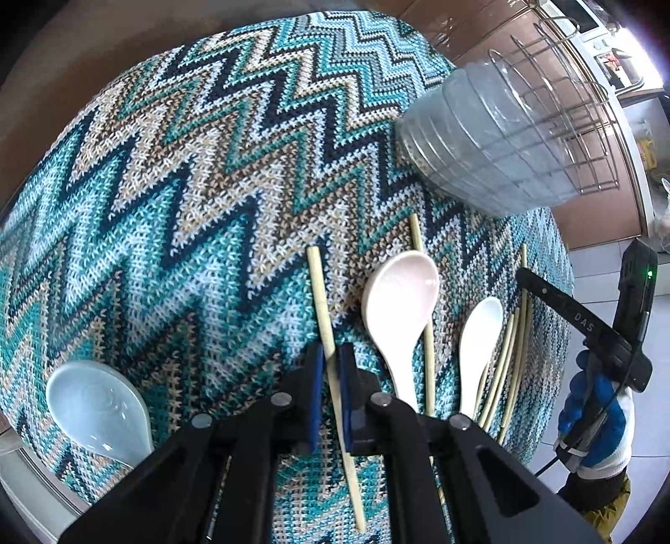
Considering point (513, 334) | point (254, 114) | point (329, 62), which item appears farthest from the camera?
point (513, 334)

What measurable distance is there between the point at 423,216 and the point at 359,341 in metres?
0.092

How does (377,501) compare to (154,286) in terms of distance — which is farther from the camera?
(377,501)

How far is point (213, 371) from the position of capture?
0.326ft

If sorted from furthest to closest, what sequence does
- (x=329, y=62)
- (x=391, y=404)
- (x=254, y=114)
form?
(x=329, y=62), (x=254, y=114), (x=391, y=404)

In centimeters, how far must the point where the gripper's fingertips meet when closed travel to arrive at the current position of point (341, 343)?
1.0

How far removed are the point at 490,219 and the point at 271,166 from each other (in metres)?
0.197

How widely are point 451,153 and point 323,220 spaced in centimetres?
9.1

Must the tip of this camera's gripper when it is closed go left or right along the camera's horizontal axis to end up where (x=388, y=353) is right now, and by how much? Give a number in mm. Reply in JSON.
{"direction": "right", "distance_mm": 30}

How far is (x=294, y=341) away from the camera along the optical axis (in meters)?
0.116

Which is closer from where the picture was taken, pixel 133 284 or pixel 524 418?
pixel 133 284

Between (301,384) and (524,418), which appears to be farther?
(524,418)

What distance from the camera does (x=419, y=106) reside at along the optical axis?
0.133m

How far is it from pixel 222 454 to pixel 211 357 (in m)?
0.048

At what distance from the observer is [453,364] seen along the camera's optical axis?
0.526ft

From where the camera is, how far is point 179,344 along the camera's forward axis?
0.312 feet

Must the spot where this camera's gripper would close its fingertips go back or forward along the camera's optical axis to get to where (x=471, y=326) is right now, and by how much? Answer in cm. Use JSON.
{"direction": "forward", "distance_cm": 2.4}

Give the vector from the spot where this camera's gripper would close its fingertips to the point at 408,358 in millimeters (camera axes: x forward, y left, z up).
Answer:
(4, -43, -8)

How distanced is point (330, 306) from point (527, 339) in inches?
9.08

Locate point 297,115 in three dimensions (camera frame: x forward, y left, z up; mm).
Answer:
(129, 20, 99)

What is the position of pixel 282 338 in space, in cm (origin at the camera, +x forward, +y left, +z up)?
(11.4, 2.2, -2.6)

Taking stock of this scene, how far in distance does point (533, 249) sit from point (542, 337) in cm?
11.0

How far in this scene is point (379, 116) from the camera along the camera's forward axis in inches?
6.15

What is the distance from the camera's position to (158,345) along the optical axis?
9.1 centimetres

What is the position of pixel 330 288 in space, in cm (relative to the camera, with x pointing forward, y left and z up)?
(12.7, 0.1, -0.3)

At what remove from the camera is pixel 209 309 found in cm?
10.2

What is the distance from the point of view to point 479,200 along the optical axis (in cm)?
16.7
